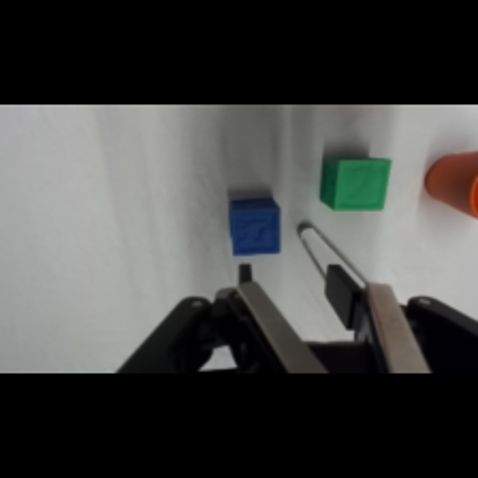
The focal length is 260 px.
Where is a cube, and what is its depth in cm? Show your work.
Location: (255, 222)
Edges: (231, 227), (280, 227)
Size in pixels = 280 - 231 = 49 px
Actual size ≈ 5.5 cm
Depth = focal length × actual size / size in pixels = 260 × 5.5 / 49 = 29.2 cm
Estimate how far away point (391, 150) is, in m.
0.315
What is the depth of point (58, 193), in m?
0.320
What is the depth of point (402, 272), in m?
0.370
